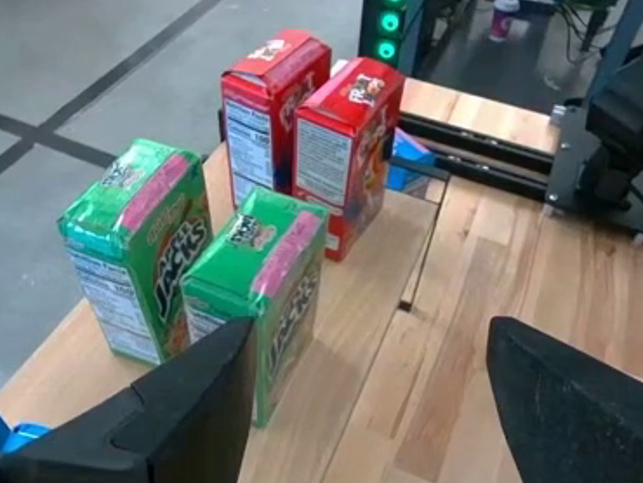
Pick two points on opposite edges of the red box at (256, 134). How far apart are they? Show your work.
Actual span ≈ 13.2 cm
Edges: (234, 203), (290, 29)
Apparent span = √((290 − 234)² + (203 − 29)²) = 183 px
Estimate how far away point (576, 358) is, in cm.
8.6
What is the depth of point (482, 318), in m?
0.57
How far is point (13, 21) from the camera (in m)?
2.59
